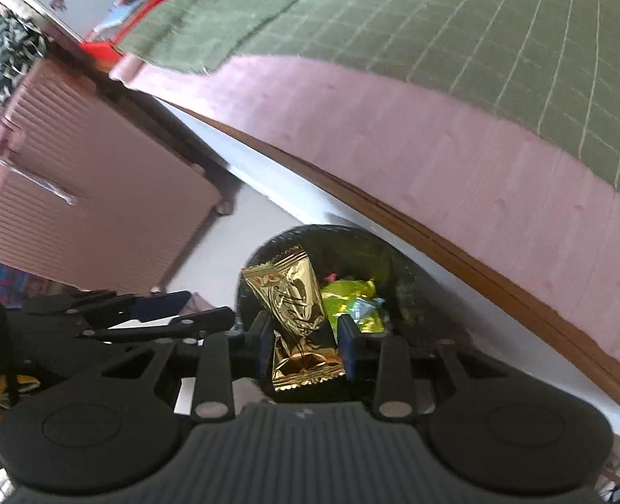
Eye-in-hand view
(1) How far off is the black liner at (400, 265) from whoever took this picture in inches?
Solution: 16.3 in.
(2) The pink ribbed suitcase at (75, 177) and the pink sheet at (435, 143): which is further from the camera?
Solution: The pink ribbed suitcase, I'd say.
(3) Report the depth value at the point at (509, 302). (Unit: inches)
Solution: I'd say 5.4 in.
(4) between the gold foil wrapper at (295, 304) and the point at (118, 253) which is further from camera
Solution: Probably the point at (118, 253).
